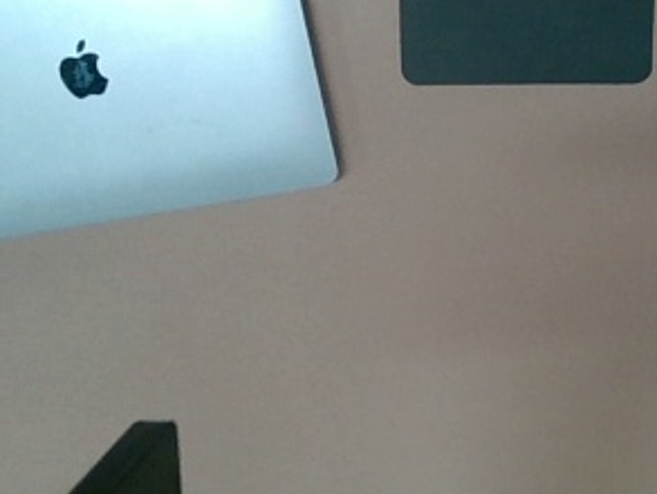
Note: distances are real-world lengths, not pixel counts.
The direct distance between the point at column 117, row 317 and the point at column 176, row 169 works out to 4.9 in.
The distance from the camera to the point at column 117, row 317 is 26.3 in.
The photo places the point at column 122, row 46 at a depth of 23.2 in.
